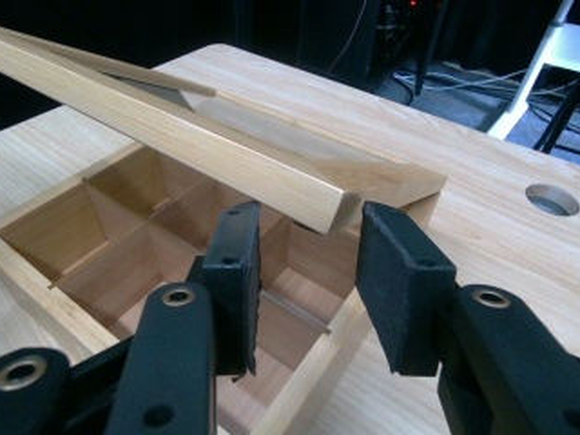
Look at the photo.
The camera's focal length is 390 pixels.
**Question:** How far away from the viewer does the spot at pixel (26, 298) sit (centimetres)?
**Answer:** 23.0 centimetres.

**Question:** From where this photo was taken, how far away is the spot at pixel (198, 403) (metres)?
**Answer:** 0.048 metres.

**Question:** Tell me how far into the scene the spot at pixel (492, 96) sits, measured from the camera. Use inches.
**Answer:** 74.7 inches.

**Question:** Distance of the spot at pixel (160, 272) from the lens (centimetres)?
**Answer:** 29.4 centimetres.

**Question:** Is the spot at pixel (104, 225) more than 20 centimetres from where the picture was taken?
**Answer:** Yep.

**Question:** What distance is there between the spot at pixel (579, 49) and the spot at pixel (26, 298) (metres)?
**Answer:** 1.862 metres.

